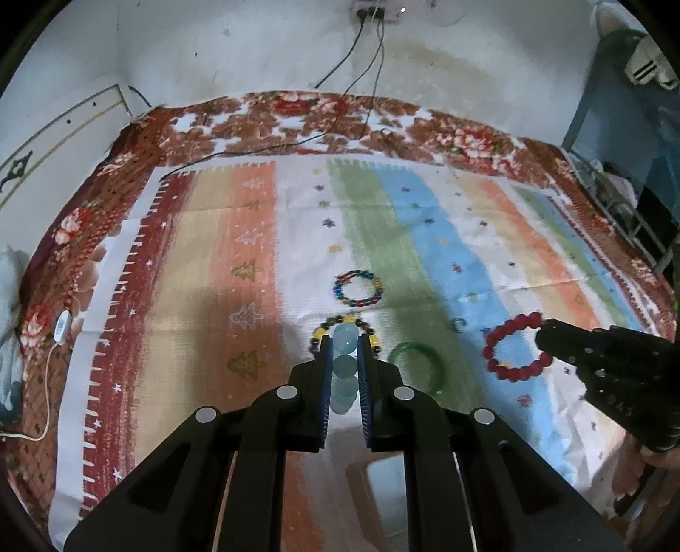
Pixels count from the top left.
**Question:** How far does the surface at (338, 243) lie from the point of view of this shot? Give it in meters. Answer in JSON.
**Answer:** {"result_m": 0.401}

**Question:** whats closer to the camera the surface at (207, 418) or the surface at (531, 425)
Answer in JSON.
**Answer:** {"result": "surface at (207, 418)"}

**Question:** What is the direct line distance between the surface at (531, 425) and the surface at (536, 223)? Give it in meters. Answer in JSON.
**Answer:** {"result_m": 0.579}

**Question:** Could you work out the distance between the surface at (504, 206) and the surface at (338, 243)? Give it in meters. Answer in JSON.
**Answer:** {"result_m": 0.504}

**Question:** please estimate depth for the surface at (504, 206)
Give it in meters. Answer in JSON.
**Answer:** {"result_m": 0.592}

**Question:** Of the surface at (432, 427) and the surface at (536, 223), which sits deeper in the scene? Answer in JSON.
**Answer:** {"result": "surface at (536, 223)"}

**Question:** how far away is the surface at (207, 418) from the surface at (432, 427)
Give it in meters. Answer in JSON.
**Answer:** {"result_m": 0.065}

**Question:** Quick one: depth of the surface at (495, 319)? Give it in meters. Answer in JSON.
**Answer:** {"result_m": 0.348}

